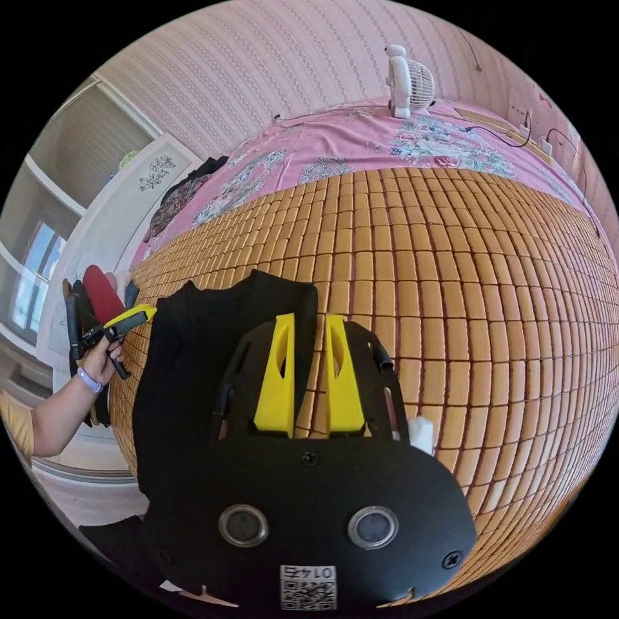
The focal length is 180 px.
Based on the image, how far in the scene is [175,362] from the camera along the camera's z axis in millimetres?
263

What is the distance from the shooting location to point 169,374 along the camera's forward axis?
10.22 inches

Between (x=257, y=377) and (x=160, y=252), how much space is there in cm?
77.1

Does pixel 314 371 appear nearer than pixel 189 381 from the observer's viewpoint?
Yes

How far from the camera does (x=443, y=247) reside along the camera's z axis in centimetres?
15.9

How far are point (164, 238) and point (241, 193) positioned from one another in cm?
50.2

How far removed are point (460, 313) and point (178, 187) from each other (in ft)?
4.210

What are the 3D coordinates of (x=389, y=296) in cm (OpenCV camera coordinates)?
(7.7, -1.9, 16.7)

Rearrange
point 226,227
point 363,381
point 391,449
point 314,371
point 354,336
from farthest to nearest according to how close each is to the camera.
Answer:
point 226,227, point 314,371, point 354,336, point 363,381, point 391,449

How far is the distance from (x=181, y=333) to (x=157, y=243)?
734 mm

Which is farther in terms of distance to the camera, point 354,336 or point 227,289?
point 227,289

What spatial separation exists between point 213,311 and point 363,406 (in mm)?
263

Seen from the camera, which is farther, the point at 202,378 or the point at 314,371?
the point at 202,378

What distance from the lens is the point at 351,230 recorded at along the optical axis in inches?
8.38

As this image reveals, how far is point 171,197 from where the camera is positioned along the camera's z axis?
0.663 meters

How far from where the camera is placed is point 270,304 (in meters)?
0.215

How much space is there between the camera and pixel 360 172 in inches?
10.02

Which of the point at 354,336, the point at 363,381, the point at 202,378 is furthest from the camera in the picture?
the point at 202,378

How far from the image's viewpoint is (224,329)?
0.773 feet

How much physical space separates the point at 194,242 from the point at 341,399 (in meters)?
0.526

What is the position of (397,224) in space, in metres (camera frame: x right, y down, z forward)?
(0.106, -0.112, 0.192)

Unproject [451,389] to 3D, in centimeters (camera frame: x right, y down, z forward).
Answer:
(11.8, 6.2, 11.8)

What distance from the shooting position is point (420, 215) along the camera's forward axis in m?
0.184
